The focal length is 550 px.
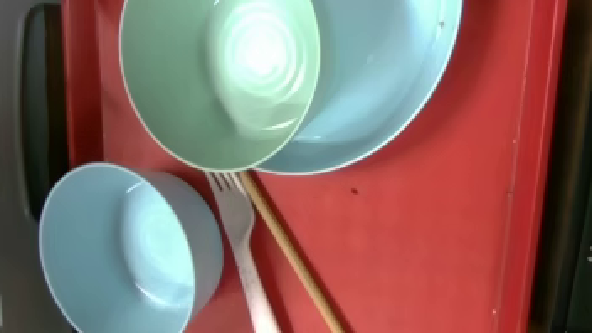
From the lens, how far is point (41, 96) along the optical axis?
37.9cm

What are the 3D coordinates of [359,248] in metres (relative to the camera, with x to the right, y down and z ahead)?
(0.036, 0.046, 0.307)

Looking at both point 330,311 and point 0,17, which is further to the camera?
point 0,17

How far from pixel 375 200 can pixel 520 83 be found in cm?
9.8

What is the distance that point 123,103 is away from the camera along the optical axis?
373 mm

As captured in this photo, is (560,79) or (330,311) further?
(330,311)

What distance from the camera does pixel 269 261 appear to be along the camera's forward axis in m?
0.34

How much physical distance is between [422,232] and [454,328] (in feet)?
0.18

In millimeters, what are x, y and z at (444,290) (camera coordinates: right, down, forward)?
(81, 67, 287)

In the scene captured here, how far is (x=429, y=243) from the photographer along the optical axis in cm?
28.7

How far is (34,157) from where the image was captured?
38.4 centimetres

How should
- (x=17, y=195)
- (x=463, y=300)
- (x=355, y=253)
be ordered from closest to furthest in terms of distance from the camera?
(x=463, y=300) < (x=355, y=253) < (x=17, y=195)

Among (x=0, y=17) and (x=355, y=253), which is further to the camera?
(x=0, y=17)

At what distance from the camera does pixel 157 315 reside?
1.213ft

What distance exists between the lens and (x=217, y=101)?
0.33 metres

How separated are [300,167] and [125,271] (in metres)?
0.16

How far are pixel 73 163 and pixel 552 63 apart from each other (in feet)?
1.00

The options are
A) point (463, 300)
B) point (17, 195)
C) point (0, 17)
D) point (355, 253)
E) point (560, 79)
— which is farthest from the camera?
point (17, 195)

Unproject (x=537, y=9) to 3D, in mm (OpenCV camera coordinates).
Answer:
(114, -74, 246)

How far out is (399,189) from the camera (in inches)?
11.46

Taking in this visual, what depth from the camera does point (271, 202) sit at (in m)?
0.33

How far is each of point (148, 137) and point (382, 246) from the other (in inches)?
6.67

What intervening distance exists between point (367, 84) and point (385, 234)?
82mm
